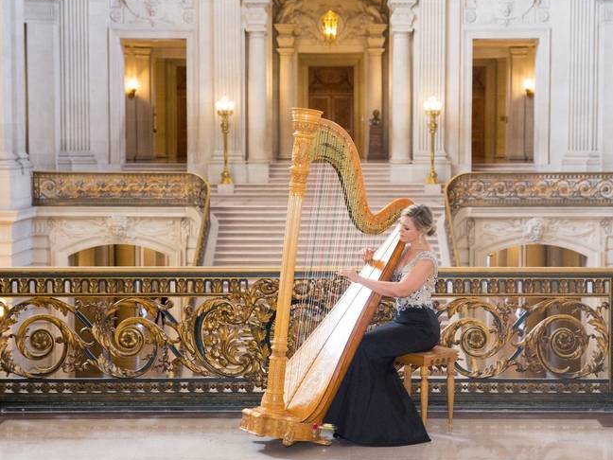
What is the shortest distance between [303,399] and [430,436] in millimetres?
899

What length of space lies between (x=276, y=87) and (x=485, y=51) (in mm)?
5375

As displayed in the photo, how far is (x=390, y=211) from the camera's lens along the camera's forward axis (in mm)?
5781

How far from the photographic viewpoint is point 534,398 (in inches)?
258

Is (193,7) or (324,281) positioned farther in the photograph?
(193,7)

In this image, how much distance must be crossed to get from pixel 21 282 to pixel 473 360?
2997 millimetres

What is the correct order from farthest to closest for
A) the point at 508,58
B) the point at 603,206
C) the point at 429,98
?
1. the point at 508,58
2. the point at 429,98
3. the point at 603,206

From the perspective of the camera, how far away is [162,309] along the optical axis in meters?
6.70

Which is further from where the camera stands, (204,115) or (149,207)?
(204,115)

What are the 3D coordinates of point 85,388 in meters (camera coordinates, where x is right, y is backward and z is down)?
(-1.44, -6.68, 1.03)

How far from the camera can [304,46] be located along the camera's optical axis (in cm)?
2419

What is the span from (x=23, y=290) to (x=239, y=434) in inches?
69.6

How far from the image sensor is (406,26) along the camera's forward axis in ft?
66.9

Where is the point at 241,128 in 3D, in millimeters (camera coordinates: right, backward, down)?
(-1314, -20541, -2066)

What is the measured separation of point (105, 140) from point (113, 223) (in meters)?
4.24

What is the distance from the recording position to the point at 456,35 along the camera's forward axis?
66.7 ft

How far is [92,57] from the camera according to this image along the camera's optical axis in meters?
20.4

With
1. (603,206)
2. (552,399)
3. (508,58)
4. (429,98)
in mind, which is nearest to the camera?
(552,399)

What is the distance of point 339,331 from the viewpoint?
5.88 metres

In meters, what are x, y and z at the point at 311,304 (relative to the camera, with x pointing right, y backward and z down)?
(0.03, -6.63, 0.49)

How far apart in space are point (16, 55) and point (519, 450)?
38.9 feet

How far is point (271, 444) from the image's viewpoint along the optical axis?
585 cm

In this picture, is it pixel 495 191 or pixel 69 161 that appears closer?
pixel 495 191
